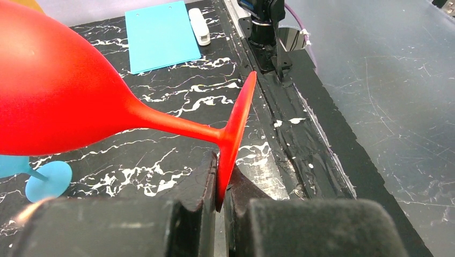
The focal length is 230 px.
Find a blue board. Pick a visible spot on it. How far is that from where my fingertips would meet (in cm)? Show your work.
Where the fingertips would meet: pixel (219, 158), depth: about 14.9 cm
Blue board: pixel (161, 39), depth: about 56.2 cm
Forward = object depth - fingertip depth = 56.2 - 14.9 = 41.3 cm
Right of the fingertips: about -14.7 cm
Down from the fingertips: about -23.9 cm
Distance = sqrt(forward^2 + right^2 + down^2) = sqrt(41.3^2 + (-14.7)^2 + (-23.9)^2) = 49.9 cm
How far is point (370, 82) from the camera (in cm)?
46.0
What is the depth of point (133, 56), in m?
0.541
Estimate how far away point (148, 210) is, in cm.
3.3
